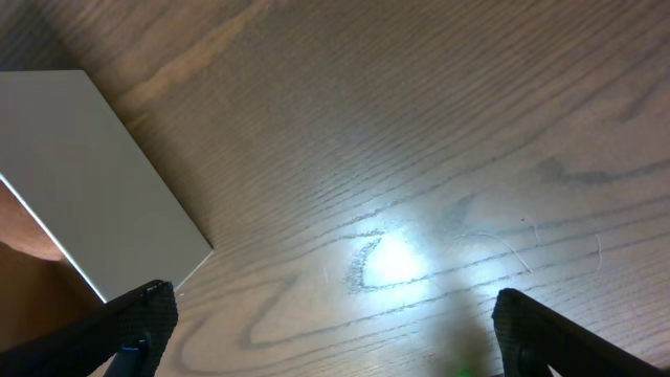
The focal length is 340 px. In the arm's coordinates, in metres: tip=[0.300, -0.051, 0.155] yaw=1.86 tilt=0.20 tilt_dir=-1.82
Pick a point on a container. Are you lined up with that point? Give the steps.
Container: pixel (95, 178)
Spot straight below the gripper: (372, 162)
Offset right in the image ≈ -0.190 m
Offset up in the image ≈ -0.007 m
Image right, in the arm's axes = (cos(yaw), sin(yaw)) = (cos(1.86), sin(1.86)) = (-0.285, 0.958)
Image up, in the arm's axes = (-sin(yaw), cos(yaw)) = (-0.958, -0.285)
Move = offset right × image right + offset up × image up = -0.190 × (-0.285, 0.958) + (-0.007) × (-0.958, -0.285) = (0.061, -0.180) m
Target = tip + move = (0.300, -0.051) + (0.061, -0.180) = (0.361, -0.231) m
Distance to move = √(0.061² + (-0.180)²) = 0.190 m
Lined up (within 0.02 m)? 0.190 ≥ 0.02, so no
